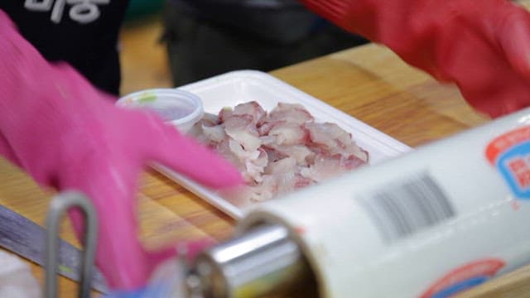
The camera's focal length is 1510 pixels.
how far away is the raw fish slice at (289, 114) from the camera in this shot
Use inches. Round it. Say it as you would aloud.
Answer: Forty-five inches.
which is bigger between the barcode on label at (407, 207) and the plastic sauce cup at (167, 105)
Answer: The plastic sauce cup.
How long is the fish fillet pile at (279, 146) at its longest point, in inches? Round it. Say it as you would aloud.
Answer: Five inches.
